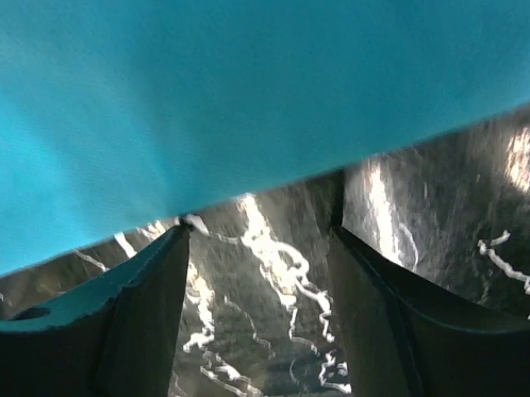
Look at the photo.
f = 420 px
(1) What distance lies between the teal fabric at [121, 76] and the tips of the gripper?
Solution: The fingertips are 71 millimeters from the teal fabric at [121, 76].
